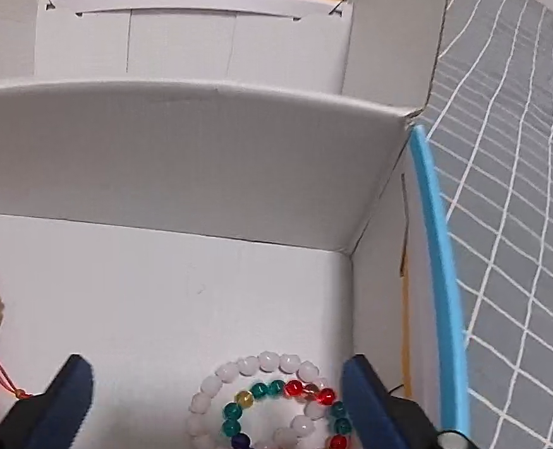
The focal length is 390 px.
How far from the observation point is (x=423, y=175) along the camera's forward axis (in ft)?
0.51

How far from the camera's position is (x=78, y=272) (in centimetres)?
23.3

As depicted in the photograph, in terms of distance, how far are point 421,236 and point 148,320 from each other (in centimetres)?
16.2

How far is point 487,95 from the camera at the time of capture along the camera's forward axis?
0.47 metres

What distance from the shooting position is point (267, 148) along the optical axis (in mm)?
194

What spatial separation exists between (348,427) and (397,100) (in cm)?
18.0

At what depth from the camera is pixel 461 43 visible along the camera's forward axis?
1.854 feet

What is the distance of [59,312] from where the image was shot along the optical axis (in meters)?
0.21

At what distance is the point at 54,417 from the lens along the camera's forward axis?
2.78 inches

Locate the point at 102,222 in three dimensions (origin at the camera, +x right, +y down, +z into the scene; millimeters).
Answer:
(-121, -3, 254)

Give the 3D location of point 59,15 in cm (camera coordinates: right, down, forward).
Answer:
(-23.0, -24.3, 34.2)

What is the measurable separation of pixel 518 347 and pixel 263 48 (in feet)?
1.15

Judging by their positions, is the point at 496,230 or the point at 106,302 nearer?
the point at 106,302

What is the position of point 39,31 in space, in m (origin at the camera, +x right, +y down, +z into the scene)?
(-0.258, -0.230, 0.346)

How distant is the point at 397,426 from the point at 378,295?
121mm

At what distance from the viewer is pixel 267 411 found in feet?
0.65

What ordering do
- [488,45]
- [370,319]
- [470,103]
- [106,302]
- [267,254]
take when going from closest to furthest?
1. [370,319]
2. [106,302]
3. [267,254]
4. [470,103]
5. [488,45]

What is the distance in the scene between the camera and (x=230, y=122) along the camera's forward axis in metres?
0.18

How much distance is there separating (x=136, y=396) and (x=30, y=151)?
0.16 metres

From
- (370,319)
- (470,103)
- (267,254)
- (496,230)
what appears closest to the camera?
(370,319)

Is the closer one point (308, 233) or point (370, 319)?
point (370, 319)

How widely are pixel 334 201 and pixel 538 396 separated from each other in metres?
0.21

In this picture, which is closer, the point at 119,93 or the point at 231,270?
the point at 119,93
